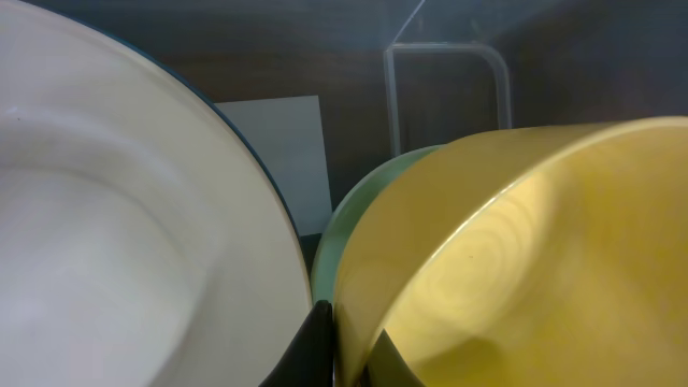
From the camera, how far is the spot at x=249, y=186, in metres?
0.121 metres

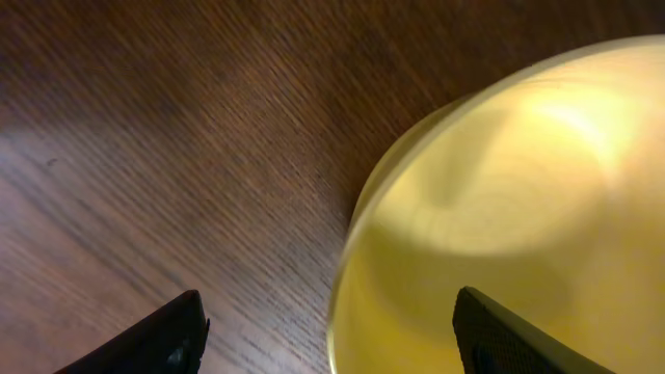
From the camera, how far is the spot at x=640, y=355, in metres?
0.104 metres

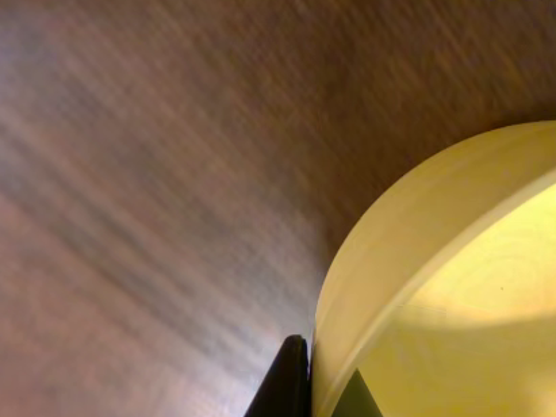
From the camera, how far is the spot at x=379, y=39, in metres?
0.093 metres

